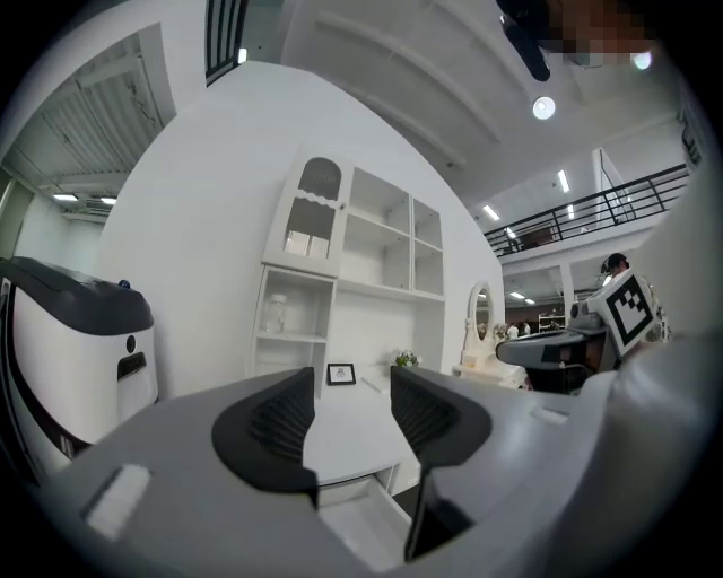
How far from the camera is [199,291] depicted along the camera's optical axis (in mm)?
620

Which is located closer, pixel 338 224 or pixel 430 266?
pixel 338 224

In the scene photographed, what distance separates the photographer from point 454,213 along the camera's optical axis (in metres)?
1.669

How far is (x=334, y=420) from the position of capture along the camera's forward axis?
1.528 feet

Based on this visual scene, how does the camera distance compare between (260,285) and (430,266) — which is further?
(430,266)

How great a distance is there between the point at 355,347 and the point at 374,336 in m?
0.136

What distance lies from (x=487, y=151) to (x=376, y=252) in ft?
18.102

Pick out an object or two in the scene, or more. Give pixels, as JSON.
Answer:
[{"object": "drawer", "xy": [365, 528]}]

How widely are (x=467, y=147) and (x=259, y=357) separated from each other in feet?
20.259

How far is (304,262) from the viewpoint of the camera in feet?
2.014

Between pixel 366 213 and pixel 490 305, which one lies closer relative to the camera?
pixel 366 213

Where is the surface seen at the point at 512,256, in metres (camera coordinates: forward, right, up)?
(3.590, 4.085, 0.794)

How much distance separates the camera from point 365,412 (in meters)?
0.537

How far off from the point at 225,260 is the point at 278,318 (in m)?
0.430

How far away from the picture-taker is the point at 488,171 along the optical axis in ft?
12.352

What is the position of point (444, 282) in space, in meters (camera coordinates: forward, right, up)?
(0.991, 0.533, 0.024)

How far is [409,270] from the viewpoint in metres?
0.871

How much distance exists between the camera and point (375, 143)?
1262 mm
